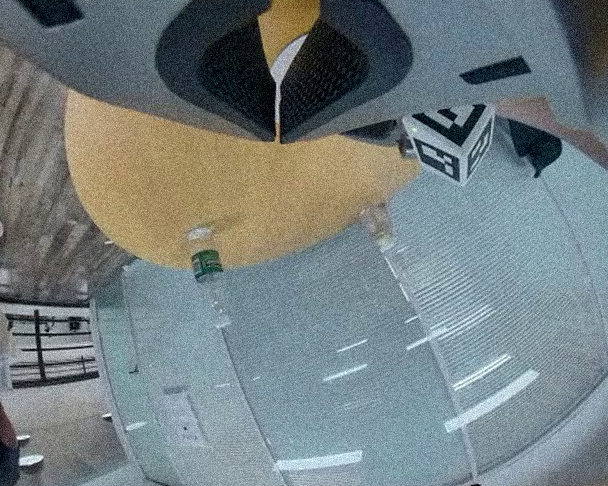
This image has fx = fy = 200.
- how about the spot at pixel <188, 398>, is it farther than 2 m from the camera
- no
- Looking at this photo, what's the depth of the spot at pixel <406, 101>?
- 0.064 m
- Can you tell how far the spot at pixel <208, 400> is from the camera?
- 1.092 m
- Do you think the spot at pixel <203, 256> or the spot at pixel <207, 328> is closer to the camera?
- the spot at pixel <203, 256>
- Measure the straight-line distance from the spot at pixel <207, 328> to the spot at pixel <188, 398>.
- 0.607 m
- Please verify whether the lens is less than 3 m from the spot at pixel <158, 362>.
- yes
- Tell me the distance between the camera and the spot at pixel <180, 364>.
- 1.213 m
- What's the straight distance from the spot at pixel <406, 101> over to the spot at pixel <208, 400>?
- 1.663 m
